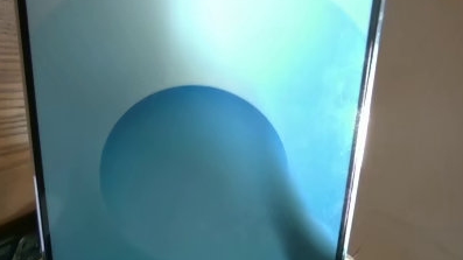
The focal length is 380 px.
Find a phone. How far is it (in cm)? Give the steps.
Position in the image: (200, 46)
Opposite edges: (34, 155), (360, 155)
Size in the image = 360 - 34 = 326 px
Real size ~ 6.9 cm
Distance = focal length * real size / size in the image = 380 * 6.9 / 326 = 8.0 cm
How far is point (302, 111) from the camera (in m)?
0.08
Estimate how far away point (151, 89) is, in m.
0.08
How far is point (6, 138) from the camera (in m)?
0.33
